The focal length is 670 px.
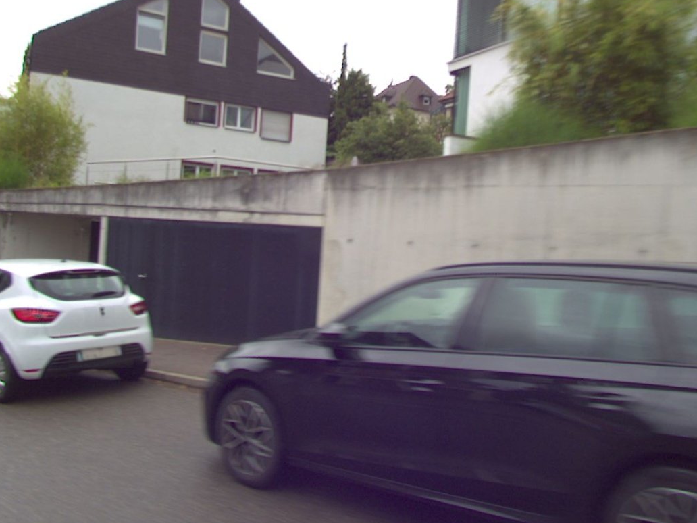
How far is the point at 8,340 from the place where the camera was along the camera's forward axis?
674 centimetres

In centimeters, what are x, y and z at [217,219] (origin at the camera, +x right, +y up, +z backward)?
(-218, 68, -1124)

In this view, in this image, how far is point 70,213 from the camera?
552 inches

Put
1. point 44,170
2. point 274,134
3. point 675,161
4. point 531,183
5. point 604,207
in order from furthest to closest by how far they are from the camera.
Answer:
1. point 274,134
2. point 44,170
3. point 531,183
4. point 604,207
5. point 675,161

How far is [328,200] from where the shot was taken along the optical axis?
9796 millimetres

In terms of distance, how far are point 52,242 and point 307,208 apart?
9.49 m

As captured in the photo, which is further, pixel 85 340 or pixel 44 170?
pixel 44 170

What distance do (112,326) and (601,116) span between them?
689 centimetres

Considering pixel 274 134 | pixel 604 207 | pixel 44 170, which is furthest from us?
pixel 274 134

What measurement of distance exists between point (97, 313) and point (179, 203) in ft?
16.2

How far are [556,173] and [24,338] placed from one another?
5879mm

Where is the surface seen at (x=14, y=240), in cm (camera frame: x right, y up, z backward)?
(-807, 50, -1636)

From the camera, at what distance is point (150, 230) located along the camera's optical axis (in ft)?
40.7

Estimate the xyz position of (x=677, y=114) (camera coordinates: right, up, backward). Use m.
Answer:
(4.45, 1.93, -9.01)

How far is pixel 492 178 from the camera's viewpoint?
808cm

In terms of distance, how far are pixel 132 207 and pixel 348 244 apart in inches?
207

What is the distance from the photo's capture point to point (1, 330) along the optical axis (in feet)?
22.4

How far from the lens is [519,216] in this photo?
25.7 feet

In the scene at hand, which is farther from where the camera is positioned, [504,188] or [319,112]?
[319,112]

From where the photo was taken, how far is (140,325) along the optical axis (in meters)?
7.79

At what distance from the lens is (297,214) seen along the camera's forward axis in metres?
10.2

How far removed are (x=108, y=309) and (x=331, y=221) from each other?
352 cm

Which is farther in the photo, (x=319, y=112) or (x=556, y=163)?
(x=319, y=112)
